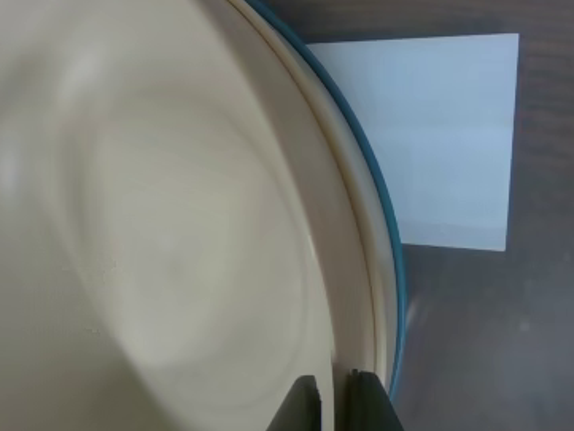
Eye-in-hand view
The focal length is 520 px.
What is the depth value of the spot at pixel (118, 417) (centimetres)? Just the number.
21.4
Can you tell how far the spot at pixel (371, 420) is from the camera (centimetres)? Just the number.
7.6
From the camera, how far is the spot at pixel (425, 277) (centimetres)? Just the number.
18.9
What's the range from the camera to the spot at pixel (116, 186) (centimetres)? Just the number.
21.2
